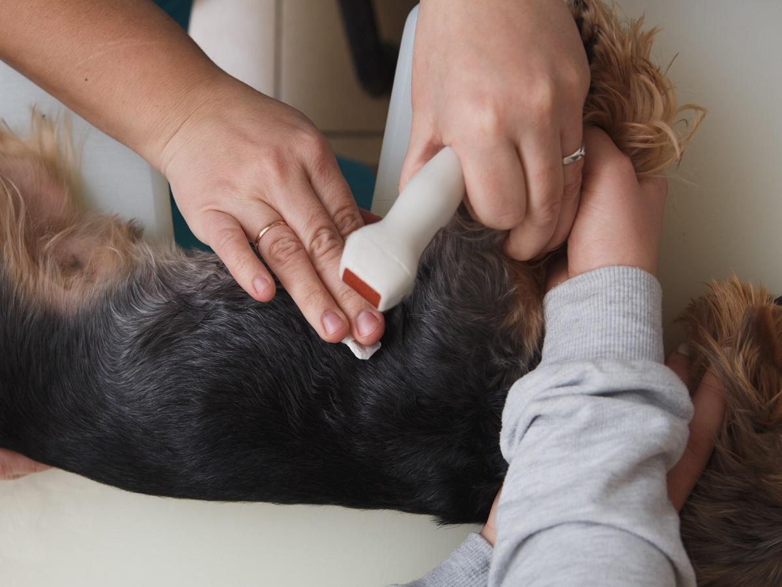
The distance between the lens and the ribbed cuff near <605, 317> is 62.3 cm.
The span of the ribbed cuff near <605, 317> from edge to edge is 6.9 cm.
